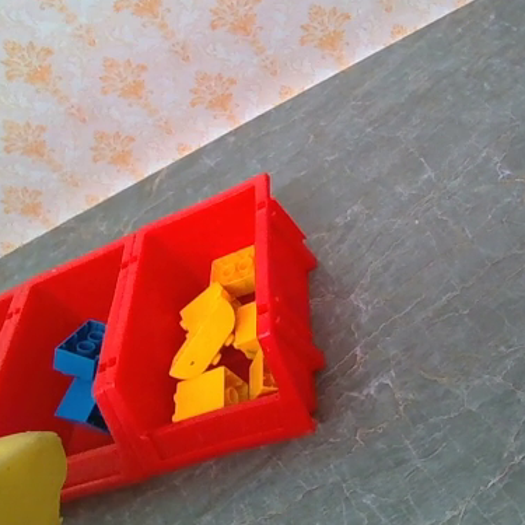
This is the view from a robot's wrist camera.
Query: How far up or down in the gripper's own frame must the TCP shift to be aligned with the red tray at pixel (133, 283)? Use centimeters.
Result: Down by 11.7 centimeters
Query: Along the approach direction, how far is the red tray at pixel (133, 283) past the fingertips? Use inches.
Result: Roughly 10.8 inches
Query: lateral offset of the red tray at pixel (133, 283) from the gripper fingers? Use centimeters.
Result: Left by 14.8 centimeters
